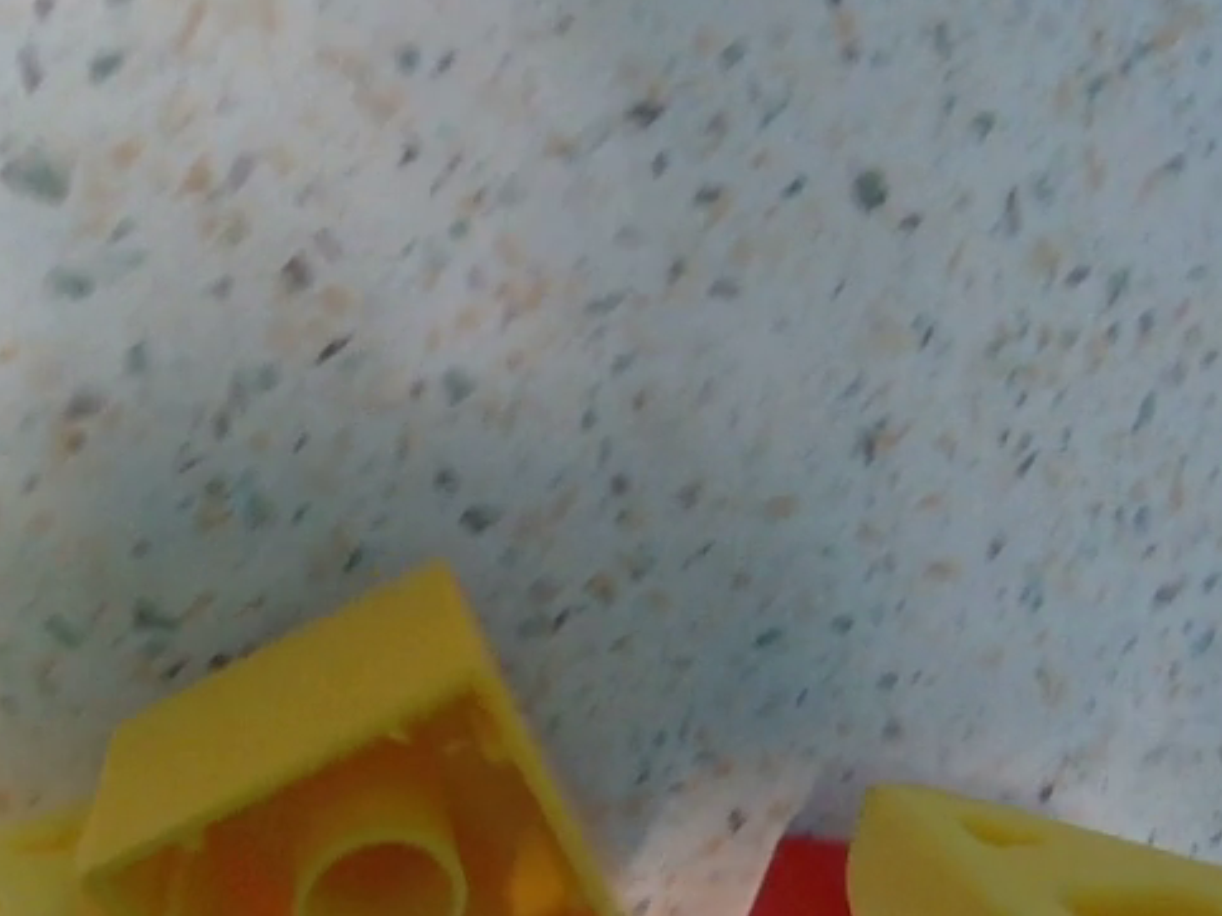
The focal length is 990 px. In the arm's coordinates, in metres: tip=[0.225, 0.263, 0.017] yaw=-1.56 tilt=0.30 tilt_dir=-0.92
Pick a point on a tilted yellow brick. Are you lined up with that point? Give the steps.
Tilted yellow brick: pixel (363, 861)
Where the gripper would land: (519, 833)
Error right in the picture ~ -0.016 m
Error up in the picture ~ 0.008 m, ignoring height (the point only appears below the landing spot because of the viewpoint)
Picture right, in the arm's axes = (cos(yaw), sin(yaw)) = (cos(-1.56), sin(-1.56)) = (0.011, -1.000)
Picture up, in the arm's axes = (-sin(yaw), cos(yaw)) = (1.000, 0.011)
Move = error right * picture right + error up * picture up = -0.016 * (0.011, -1.000) + 0.008 * (1.000, 0.011) = (0.008, 0.016) m
New position = tip + move = (0.225, 0.263) + (0.008, 0.016) = (0.233, 0.279) m
Length of the move = sqrt(0.008**2 + 0.016**2) = 0.018 m
Lined up (within 0.02 m)? 0.018 < 0.02, so yes
